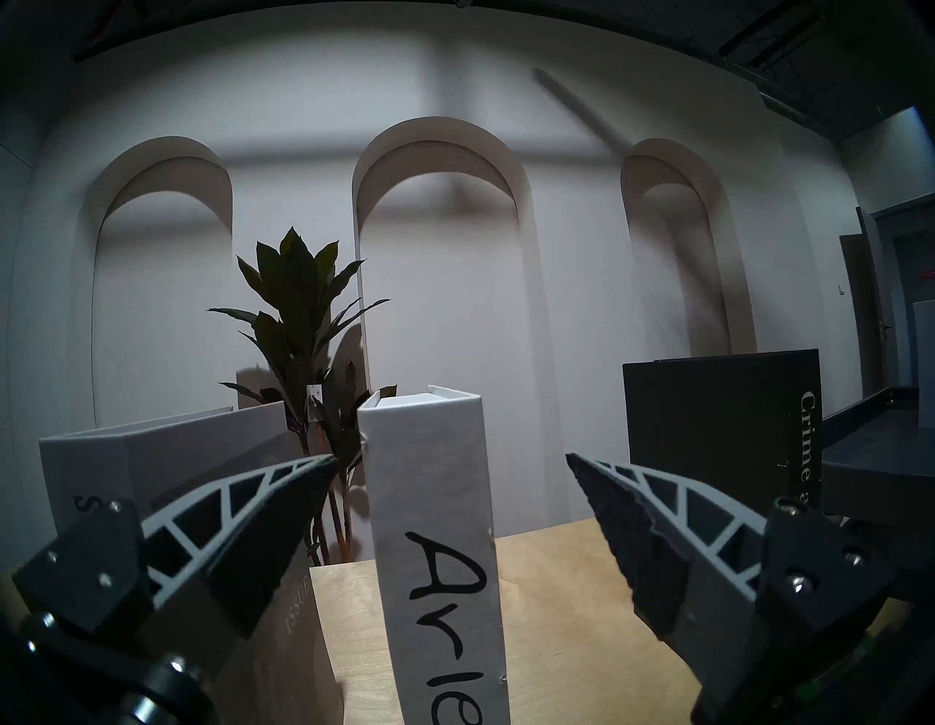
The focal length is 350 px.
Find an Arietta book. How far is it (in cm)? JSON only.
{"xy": [440, 507], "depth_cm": 11.0}
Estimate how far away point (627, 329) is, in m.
1.617
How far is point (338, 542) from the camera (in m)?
1.267
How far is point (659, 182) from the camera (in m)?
1.957
